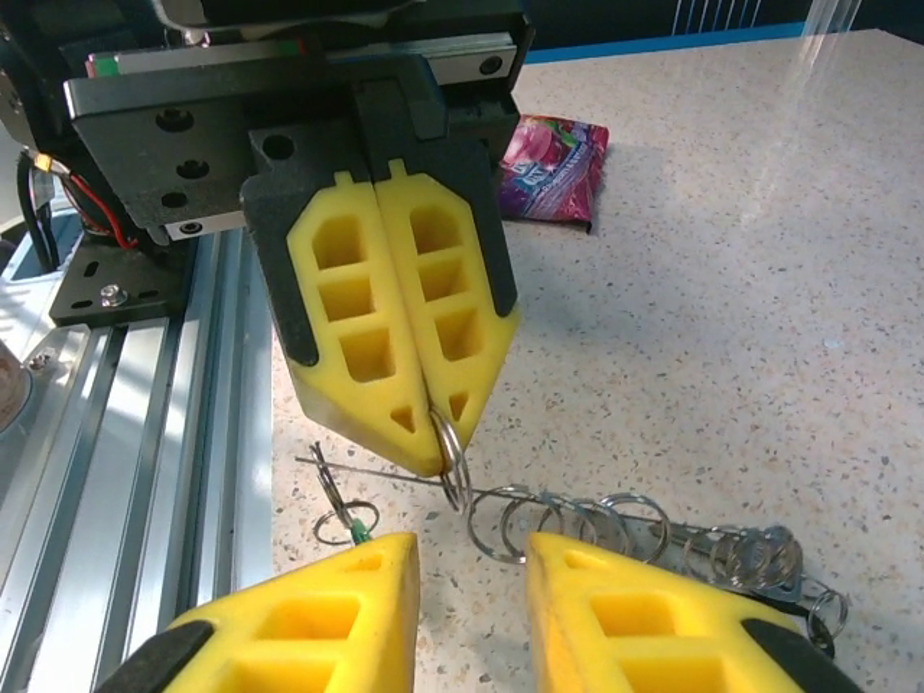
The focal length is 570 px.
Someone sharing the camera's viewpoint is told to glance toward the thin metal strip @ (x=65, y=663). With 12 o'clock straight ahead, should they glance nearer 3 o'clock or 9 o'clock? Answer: 9 o'clock
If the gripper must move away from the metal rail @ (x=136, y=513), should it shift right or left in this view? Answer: right
